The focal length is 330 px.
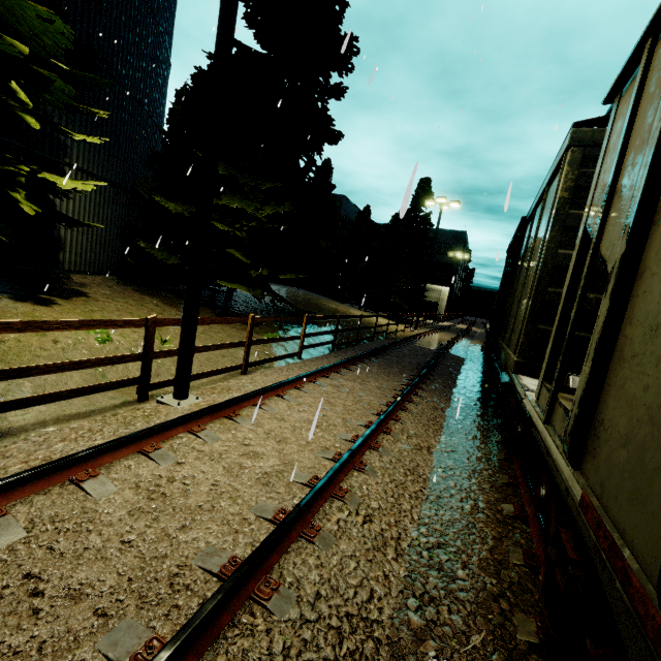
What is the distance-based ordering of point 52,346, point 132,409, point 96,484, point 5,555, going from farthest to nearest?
point 52,346 > point 132,409 > point 96,484 > point 5,555

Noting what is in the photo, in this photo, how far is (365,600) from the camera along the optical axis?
2.52m

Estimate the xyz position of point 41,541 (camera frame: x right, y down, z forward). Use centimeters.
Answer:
(-215, 157, 246)

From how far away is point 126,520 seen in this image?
9.17 feet

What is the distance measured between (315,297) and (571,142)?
23.7 metres

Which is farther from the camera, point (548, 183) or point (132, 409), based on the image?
point (548, 183)

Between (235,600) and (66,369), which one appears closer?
(235,600)

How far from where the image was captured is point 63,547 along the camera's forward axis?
244 cm

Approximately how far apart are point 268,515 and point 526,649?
2149 mm

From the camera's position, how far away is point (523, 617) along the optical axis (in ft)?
8.29

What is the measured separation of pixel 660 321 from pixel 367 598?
2.64m

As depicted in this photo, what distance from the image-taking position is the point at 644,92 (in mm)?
2252

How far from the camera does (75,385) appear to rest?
5316 millimetres

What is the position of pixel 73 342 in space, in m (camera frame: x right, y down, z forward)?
(-4.56, 0.21, 5.88)

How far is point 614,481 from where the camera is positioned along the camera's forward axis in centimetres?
146

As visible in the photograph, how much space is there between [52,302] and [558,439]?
9286 mm

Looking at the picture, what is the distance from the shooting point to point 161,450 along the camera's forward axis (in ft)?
12.5

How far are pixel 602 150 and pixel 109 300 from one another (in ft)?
34.2

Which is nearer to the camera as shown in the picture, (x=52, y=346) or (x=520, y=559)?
(x=520, y=559)

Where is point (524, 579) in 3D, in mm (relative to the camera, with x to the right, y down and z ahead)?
(1706, 2198, 2912)

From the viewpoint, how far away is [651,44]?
226cm

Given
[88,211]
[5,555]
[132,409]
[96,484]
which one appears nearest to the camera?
[5,555]

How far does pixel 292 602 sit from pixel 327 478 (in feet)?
4.13
